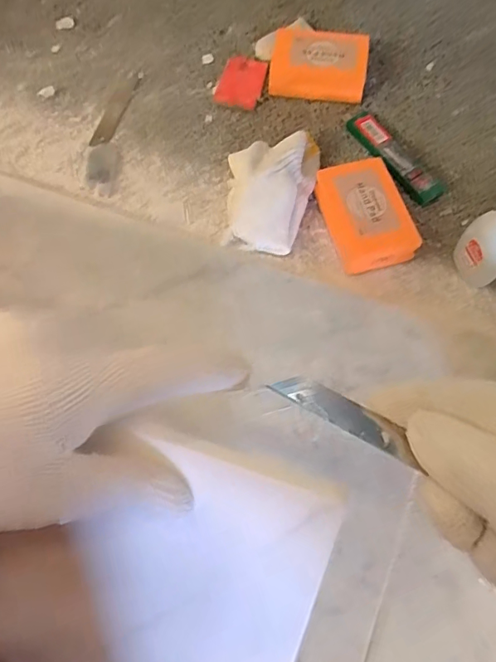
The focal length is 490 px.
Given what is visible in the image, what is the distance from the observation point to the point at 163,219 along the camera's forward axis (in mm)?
439

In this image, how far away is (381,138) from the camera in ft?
1.49

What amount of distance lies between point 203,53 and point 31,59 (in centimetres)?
18.9

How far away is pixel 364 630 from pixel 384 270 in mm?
266

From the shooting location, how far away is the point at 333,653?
30.7cm

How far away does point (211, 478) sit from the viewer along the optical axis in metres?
0.21

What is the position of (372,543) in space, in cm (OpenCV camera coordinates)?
(8.4, 14.3, 32.9)

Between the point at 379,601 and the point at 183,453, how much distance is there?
0.653 feet

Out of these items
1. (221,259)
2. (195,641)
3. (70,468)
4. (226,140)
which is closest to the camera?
(70,468)

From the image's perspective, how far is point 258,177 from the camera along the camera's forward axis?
16.01 inches

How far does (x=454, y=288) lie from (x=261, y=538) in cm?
28.6

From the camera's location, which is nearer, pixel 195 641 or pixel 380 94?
pixel 195 641

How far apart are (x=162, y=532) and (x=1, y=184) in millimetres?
376

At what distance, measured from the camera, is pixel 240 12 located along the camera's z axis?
0.54m

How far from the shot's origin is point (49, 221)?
43.7cm

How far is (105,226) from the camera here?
1.438 ft

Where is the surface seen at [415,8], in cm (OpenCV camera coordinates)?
(18.4, -35.2, 53.4)

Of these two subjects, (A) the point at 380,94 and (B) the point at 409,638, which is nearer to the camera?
(B) the point at 409,638

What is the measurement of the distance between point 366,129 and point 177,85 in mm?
199

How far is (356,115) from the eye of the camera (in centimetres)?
47.2

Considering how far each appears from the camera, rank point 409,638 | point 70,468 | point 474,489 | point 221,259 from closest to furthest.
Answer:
point 474,489 < point 70,468 < point 409,638 < point 221,259

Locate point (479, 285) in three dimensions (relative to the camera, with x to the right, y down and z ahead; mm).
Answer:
(192, -37, 404)

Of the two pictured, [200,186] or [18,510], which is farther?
[200,186]
